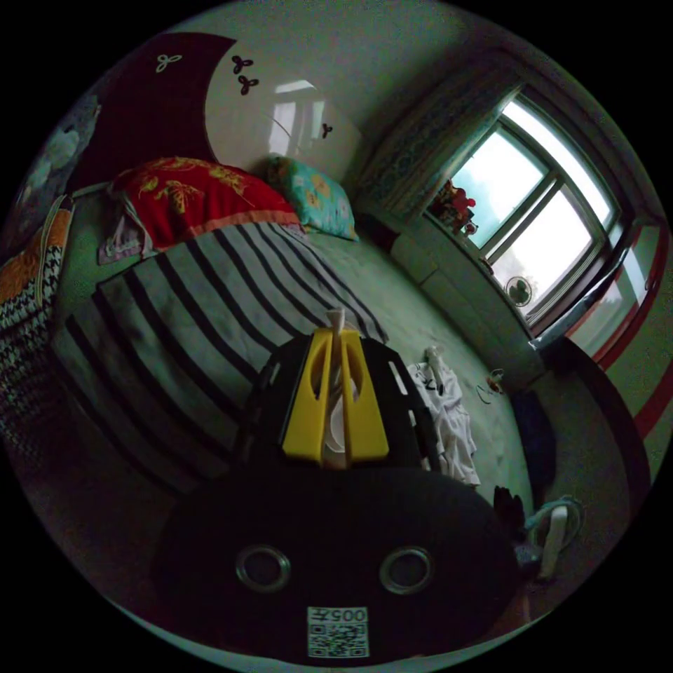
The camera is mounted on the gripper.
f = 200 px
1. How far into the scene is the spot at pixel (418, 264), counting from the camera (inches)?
54.6 inches
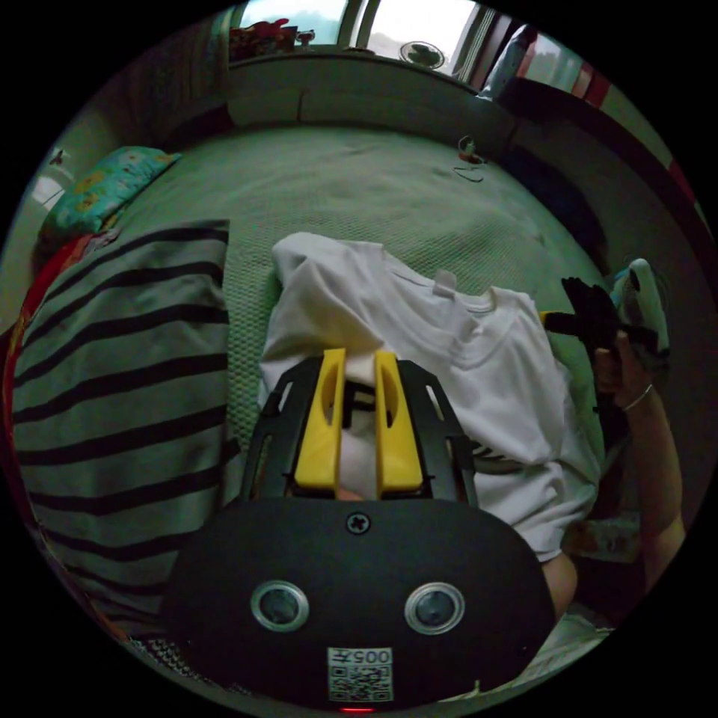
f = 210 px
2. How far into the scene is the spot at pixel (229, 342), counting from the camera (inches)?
7.6 inches
